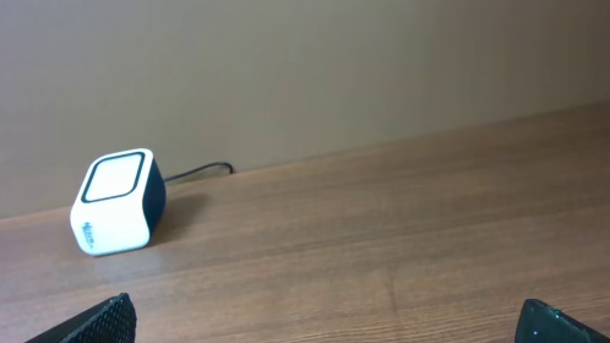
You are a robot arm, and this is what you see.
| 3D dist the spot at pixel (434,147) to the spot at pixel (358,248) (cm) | 25.1 |
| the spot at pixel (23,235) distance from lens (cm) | 60.0 |
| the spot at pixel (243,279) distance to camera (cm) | 40.5 |
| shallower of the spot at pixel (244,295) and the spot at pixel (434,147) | spot at pixel (244,295) |
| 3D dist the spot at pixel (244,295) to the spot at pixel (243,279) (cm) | 2.4 |
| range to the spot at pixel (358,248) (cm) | 41.3 |
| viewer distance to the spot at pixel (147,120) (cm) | 61.0 |
